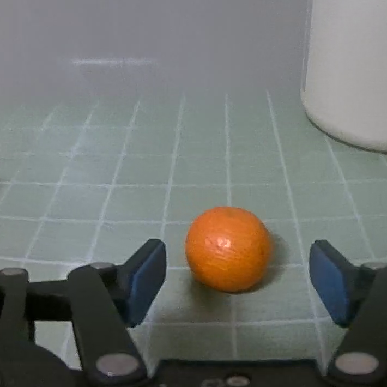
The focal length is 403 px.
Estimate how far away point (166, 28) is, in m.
0.362
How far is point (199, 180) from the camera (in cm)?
25.2
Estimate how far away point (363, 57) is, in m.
0.251
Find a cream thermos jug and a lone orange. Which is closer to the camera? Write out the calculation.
Cream thermos jug: pixel (385, 11), depth ≈ 23.0 cm
Lone orange: pixel (228, 257), depth ≈ 16.0 cm
Comparison: 16.0 < 23.0
Closer to the camera: lone orange
